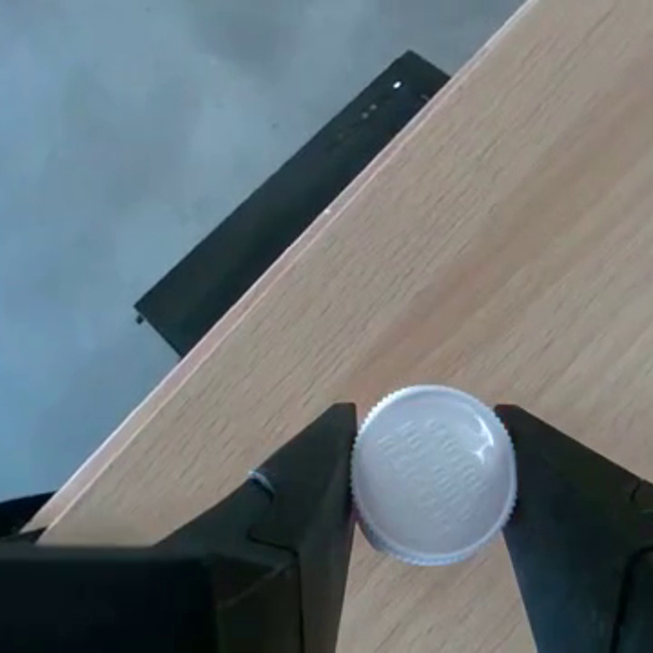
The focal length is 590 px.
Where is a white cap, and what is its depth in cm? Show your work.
Pixel: (436, 483)
Edges: (434, 387), (434, 565)
Apparent size = 565 - 387 = 178 px
Real size ≈ 2.6 cm
Depth = focal length × real size / apparent size = 590 × 2.6 / 178 = 8.6 cm
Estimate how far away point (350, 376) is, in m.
0.15
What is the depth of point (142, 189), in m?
1.03
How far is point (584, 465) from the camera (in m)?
0.08
